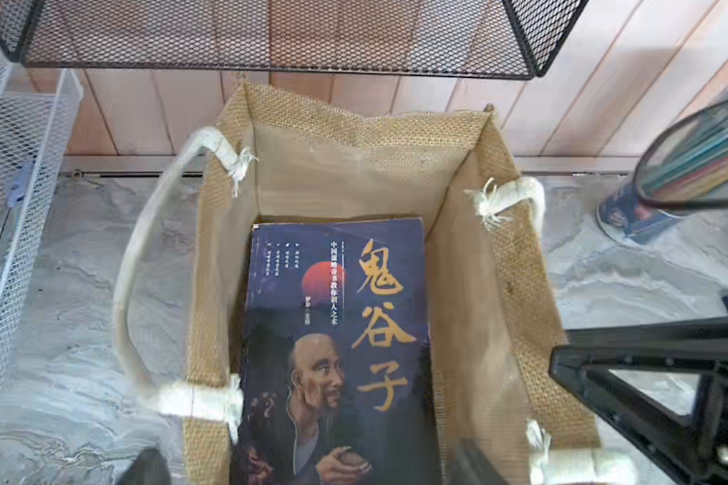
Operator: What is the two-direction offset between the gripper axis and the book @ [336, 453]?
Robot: It's 2.0 cm right and 20.9 cm down.
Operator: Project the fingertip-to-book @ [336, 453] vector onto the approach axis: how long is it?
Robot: Approximately 15.4 cm.
